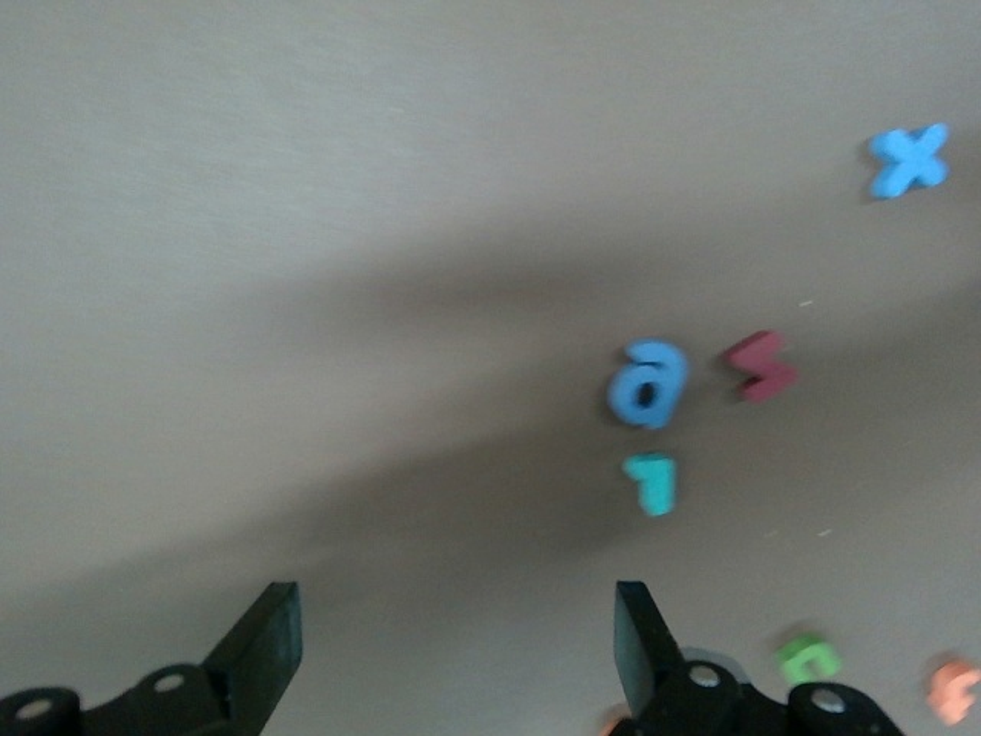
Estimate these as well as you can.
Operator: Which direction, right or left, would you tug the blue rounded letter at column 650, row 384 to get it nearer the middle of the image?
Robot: Left
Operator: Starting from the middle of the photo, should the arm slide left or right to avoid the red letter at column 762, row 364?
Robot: Left
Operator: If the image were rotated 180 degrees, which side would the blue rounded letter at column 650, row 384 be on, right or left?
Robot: Left
